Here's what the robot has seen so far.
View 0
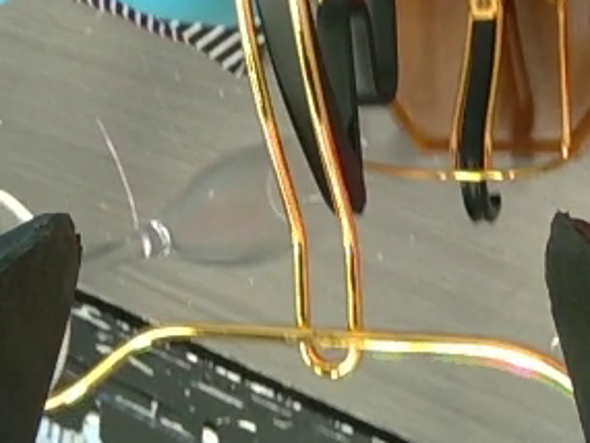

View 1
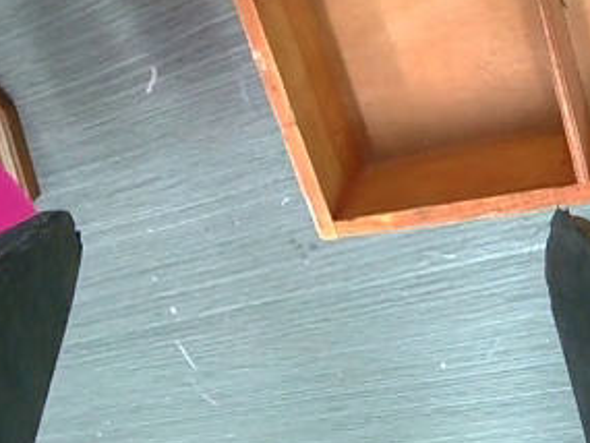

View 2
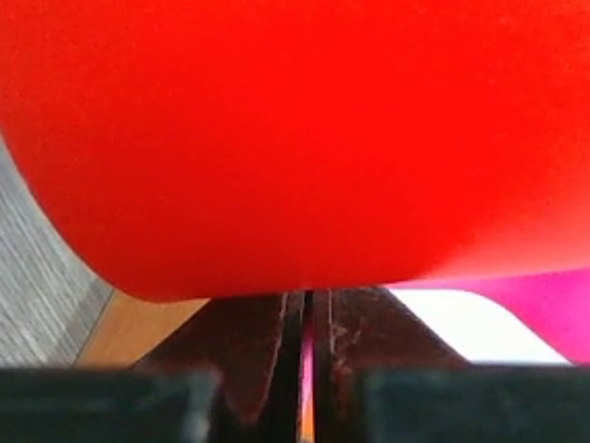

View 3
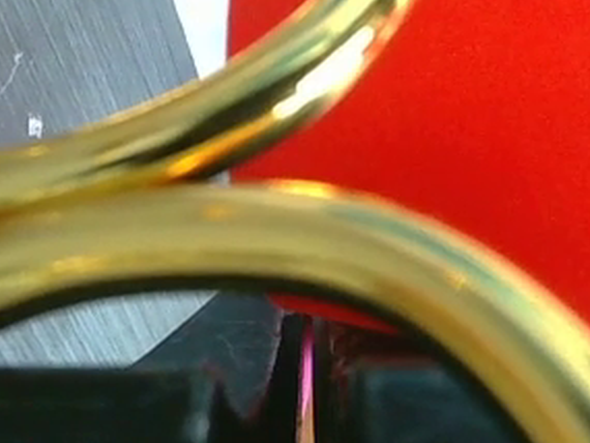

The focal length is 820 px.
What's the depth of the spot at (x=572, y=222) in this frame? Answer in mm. 68mm or so.
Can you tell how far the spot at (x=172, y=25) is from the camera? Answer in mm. Maybe 310mm.
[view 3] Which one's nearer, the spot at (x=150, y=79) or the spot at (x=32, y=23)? The spot at (x=32, y=23) is closest.
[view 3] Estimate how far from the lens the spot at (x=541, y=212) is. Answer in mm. Roughly 68mm from the viewpoint.
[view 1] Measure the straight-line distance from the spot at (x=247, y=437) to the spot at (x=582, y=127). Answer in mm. ~236mm
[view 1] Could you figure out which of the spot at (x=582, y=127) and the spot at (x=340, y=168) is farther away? I think the spot at (x=340, y=168).
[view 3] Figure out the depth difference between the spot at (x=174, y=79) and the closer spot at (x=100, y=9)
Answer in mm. It's 51mm farther away.
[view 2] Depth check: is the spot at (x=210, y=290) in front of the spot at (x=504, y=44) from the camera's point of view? No
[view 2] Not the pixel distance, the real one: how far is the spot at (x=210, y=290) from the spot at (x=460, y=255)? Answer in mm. Just about 29mm.
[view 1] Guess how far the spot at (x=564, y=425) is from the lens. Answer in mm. I'd estimate 342mm.
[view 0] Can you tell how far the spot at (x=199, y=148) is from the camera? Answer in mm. About 534mm.
